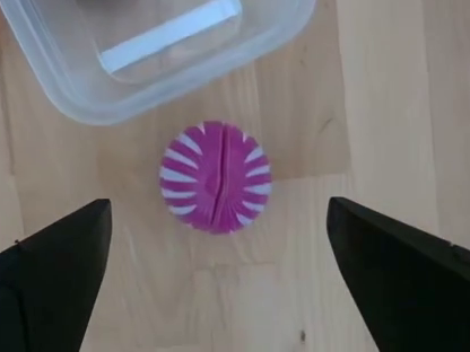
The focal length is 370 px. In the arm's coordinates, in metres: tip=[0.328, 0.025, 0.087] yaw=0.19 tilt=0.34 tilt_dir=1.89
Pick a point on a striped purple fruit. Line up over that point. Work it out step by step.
Striped purple fruit: at (215, 176)
Where the gripper would land: (213, 189)
Error right in the picture: about 0.001 m
Error up in the picture: about 0.006 m
Picture right, in the arm's axes = (cos(yaw), sin(yaw)) = (cos(0.19), sin(0.19)) = (0.982, 0.189)
Picture up, in the arm's axes = (-sin(yaw), cos(yaw)) = (-0.189, 0.982)
Move = error right * picture right + error up * picture up = 0.001 * (0.982, 0.189) + 0.006 * (-0.189, 0.982) = (0.000, 0.006) m
Goal = tip + move = (0.328, 0.025) + (0.000, 0.006) = (0.328, 0.031) m
Distance to move = sqrt(0.000^2 + 0.006^2) = 0.006 m
Lined up before moving (within 0.02 m)? 0.006 < 0.02, so yes
